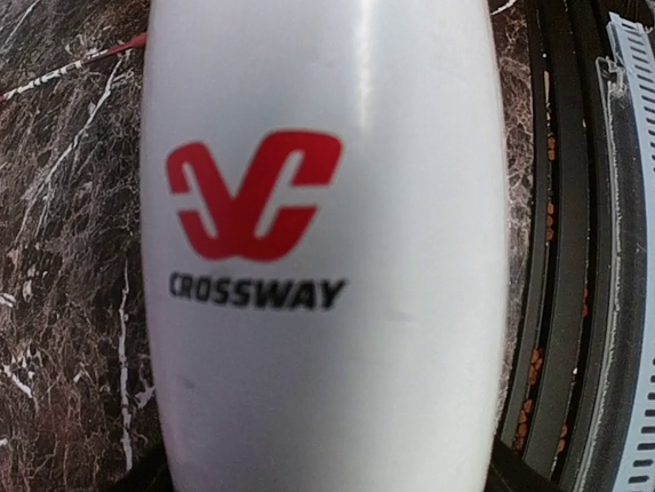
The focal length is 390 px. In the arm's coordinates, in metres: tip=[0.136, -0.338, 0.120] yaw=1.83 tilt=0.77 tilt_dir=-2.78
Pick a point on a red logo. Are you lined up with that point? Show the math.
Red logo: at (234, 214)
Going straight down, the gripper lands at: (327, 427)
Error right in the image ≈ -0.005 m
Error up in the image ≈ 0.035 m
Image right, in the arm's axes = (cos(yaw), sin(yaw)) = (cos(1.83), sin(1.83)) = (-0.256, 0.967)
Image up, in the arm's axes = (-sin(yaw), cos(yaw)) = (-0.967, -0.256)
Move = error right × image right + error up × image up = -0.005 × (-0.256, 0.967) + 0.035 × (-0.967, -0.256) = (-0.033, -0.014) m
New position = tip + move = (0.136, -0.338) + (-0.033, -0.014) = (0.103, -0.352) m
Distance to move = √((-0.033)² + (-0.014)²) = 0.036 m
Lined up (within 0.02 m)? 0.036 ≥ 0.02, so no
